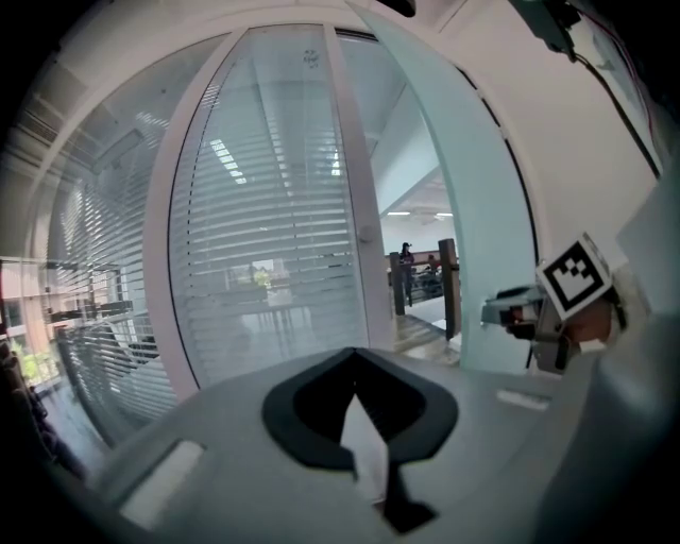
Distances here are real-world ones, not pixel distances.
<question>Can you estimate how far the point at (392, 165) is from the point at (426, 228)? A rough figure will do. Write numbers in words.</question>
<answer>two hundred four centimetres</answer>
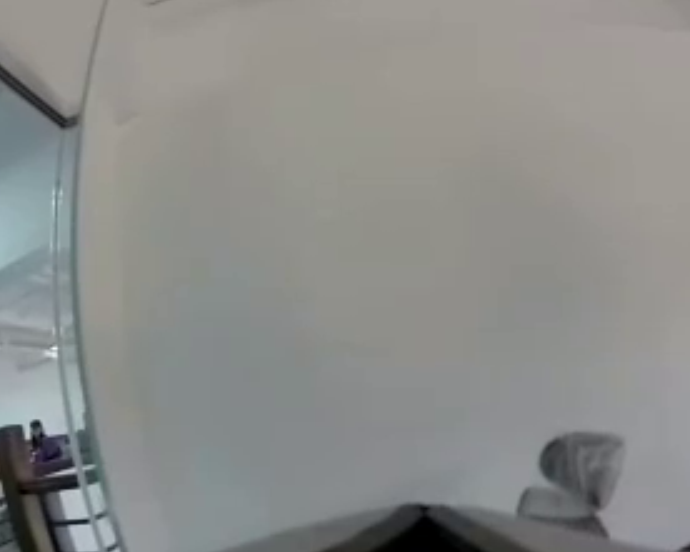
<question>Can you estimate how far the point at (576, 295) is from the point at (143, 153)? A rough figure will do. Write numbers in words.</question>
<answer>one hundred seventy-nine centimetres</answer>
